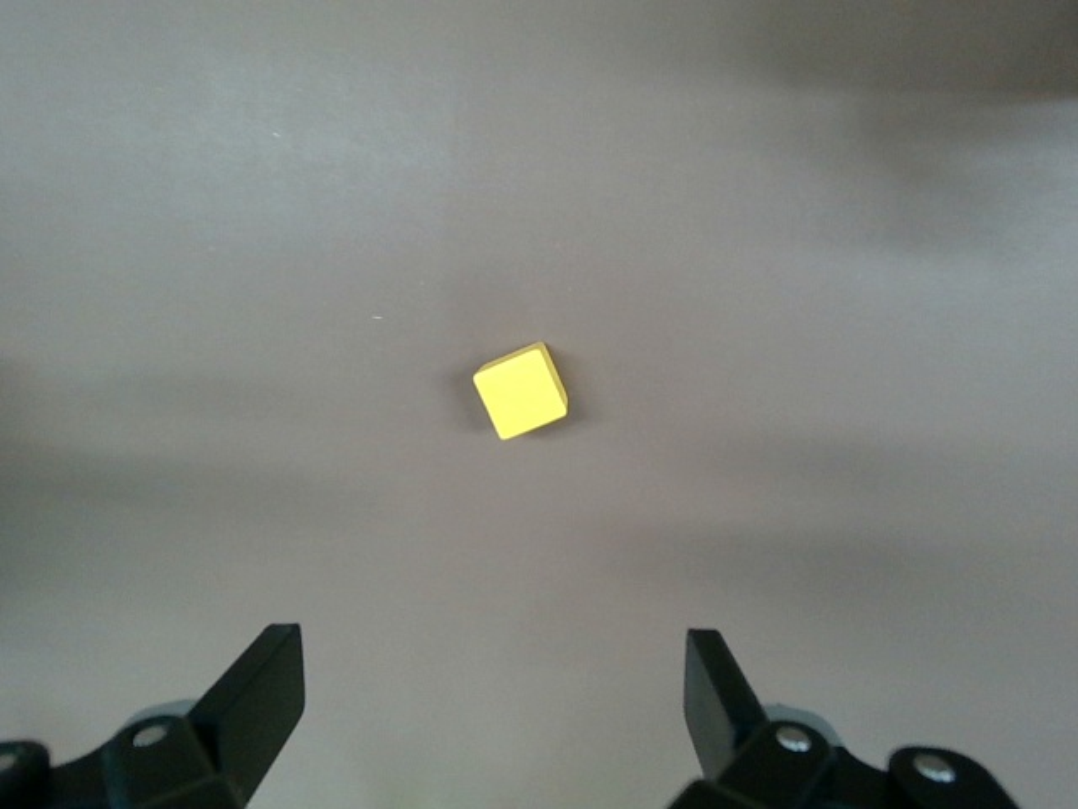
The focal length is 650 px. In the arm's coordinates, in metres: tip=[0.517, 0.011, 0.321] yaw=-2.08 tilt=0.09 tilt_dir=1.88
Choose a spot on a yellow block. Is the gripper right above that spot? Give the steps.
Yellow block: pixel (522, 391)
Spot straight below the gripper: (548, 420)
Error right in the image ≈ -0.017 m
Error up in the image ≈ 0.019 m
Image right, in the arm's axes = (cos(yaw), sin(yaw)) = (cos(-2.08), sin(-2.08)) = (-0.487, -0.873)
Image up, in the arm's axes = (-sin(yaw), cos(yaw)) = (0.873, -0.487)
Move = error right × image right + error up × image up = -0.017 × (-0.487, -0.873) + 0.019 × (0.873, -0.487) = (0.025, 0.006) m
Target = tip + move = (0.517, 0.011) + (0.025, 0.006) = (0.542, 0.017) m
Length of the move = √(0.025² + 0.006²) = 0.026 m
Lined up (within 0.02 m)? 0.026 ≥ 0.02, so no
